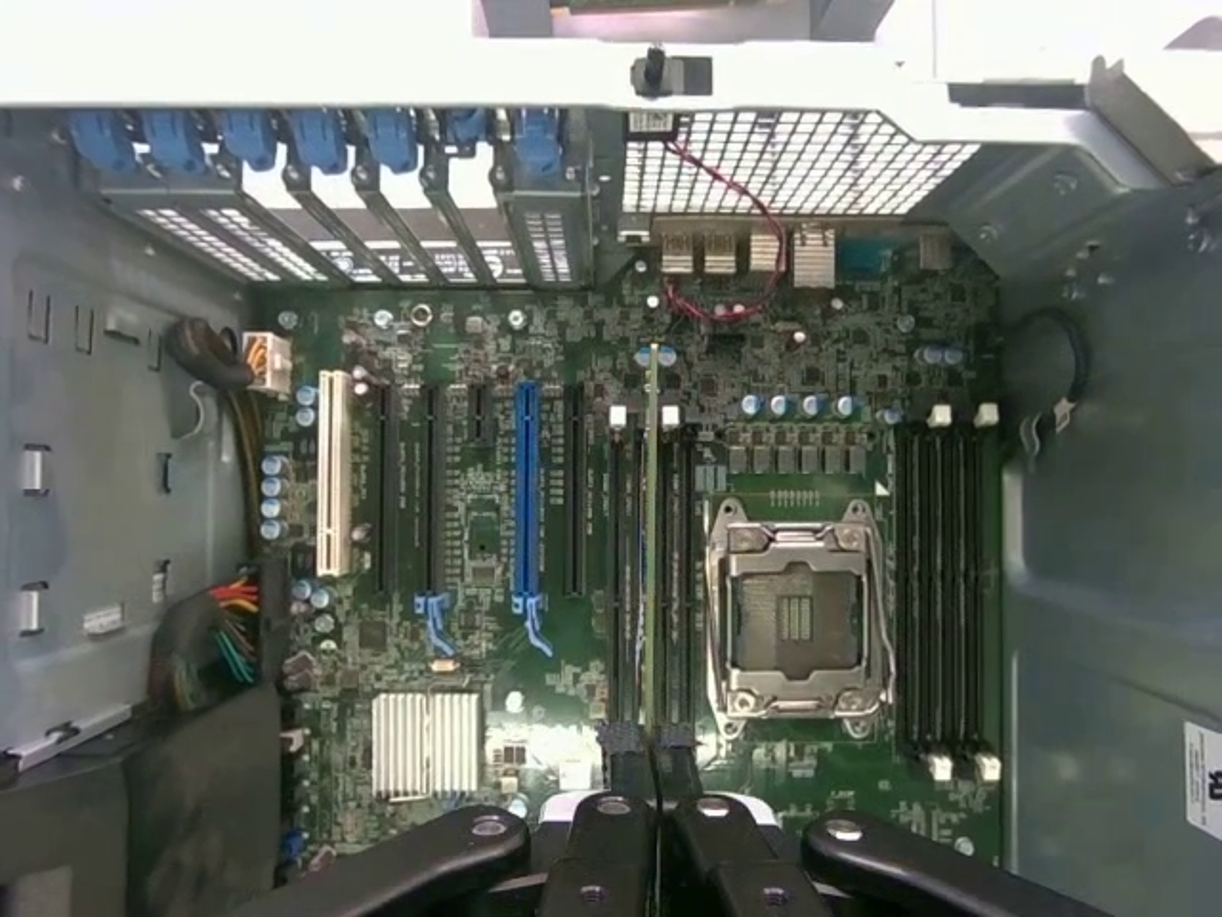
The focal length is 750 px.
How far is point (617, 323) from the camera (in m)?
0.331
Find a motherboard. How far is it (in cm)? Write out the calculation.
Position in the image: (562, 514)
Edge pixels: (291, 558), (997, 547)
Apparent size = sqrt((997 - 291)**2 + (558 - 547)**2) = 706 px
Actual size ~ 30.8 cm
Depth = focal length * actual size / apparent size = 750 * 30.8 / 706 = 32.7 cm
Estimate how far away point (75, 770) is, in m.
0.200
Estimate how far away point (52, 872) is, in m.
0.194
